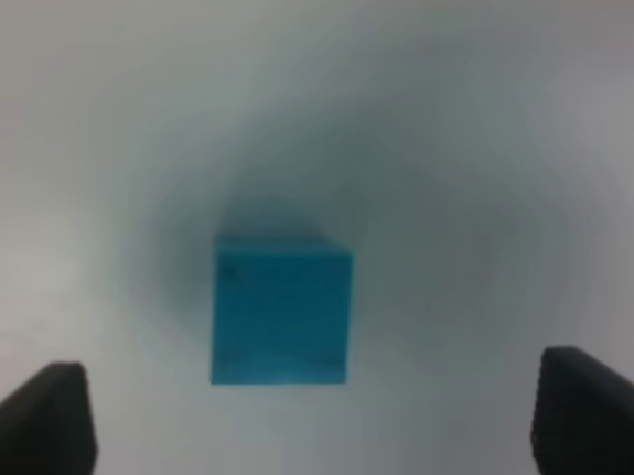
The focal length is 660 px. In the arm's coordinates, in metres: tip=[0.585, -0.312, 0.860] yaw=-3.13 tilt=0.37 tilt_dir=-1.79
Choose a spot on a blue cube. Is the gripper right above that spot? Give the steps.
Blue cube: at (282, 289)
Where the gripper would land: (273, 322)
Gap right in the image ≈ 0.002 m
Gap up in the image ≈ 0.009 m
Image right, in the arm's axes = (cos(yaw), sin(yaw)) = (cos(-3.13), sin(-3.13)) = (-1.000, -0.012)
Image up, in the arm's axes = (-sin(yaw), cos(yaw)) = (0.012, -1.000)
Move = gap right × image right + gap up × image up = 0.002 × (-1.000, -0.012) + 0.009 × (0.012, -1.000) = (-0.002, -0.009) m
New position = tip + move = (0.585, -0.312) + (-0.002, -0.009) = (0.583, -0.321) m
Distance to move = √((-0.002)² + (-0.009)²) = 0.009 m
Lined up (within 0.02 m)? 0.009 < 0.02, so yes
